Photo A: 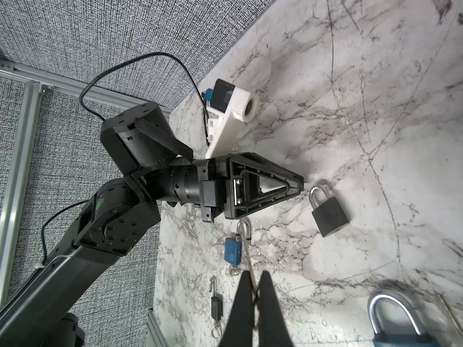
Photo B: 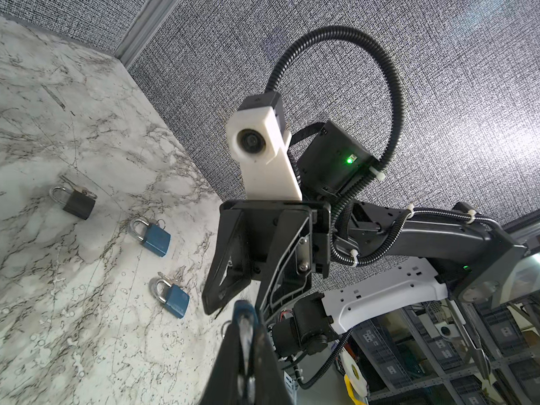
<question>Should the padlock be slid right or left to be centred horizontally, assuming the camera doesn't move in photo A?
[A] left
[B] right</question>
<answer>[A]</answer>
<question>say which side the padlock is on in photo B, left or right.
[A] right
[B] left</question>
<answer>[B]</answer>
